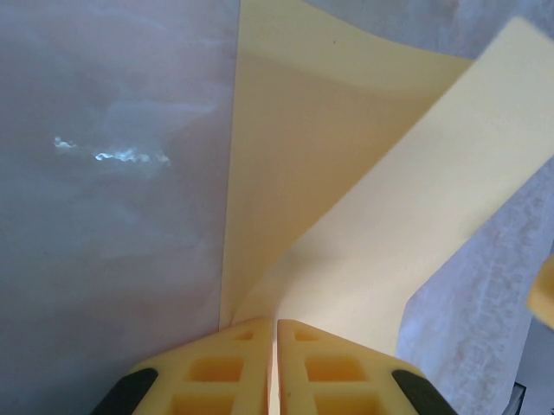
[request] Seen from the camera, which is farther off, the paper at (346, 189) or the surface at (189, 91)?
(A) the paper at (346, 189)
(B) the surface at (189, 91)
[reply] A
[request] Tell me the distance from the viewpoint to the surface at (320, 335).
(A) 79 millimeters
(B) 165 millimeters
(C) 38 millimeters
[reply] A
[request] What depth would a depth sensor at the camera report for the surface at (244, 257)?
(A) 83 millimeters
(B) 30 millimeters
(C) 50 millimeters
(D) 18 millimeters
[reply] A
